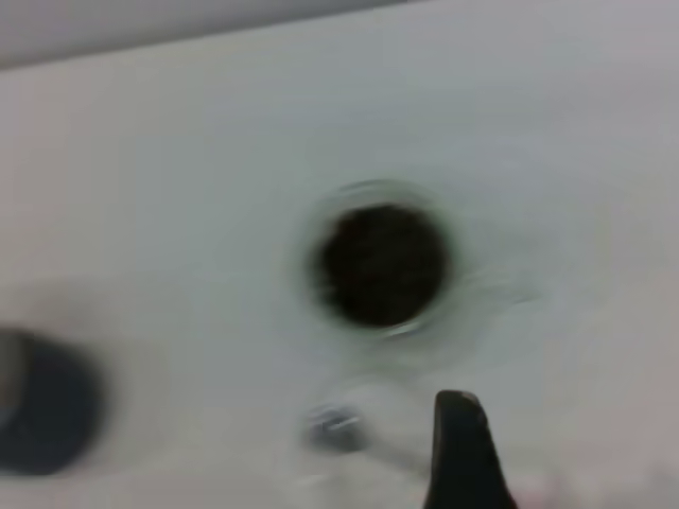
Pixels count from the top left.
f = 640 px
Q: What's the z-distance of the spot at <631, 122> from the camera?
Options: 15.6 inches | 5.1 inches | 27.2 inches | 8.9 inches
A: 15.6 inches
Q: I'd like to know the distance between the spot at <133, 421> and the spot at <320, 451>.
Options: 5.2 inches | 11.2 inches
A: 5.2 inches
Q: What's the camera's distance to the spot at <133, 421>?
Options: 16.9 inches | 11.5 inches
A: 16.9 inches
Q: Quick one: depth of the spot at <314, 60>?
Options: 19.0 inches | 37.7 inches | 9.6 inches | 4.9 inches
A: 19.0 inches
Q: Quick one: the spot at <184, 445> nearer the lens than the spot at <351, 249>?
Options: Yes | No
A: No
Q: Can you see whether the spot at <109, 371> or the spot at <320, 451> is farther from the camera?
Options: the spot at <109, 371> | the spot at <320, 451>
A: the spot at <109, 371>
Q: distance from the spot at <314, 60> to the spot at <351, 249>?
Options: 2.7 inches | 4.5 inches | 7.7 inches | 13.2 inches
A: 7.7 inches
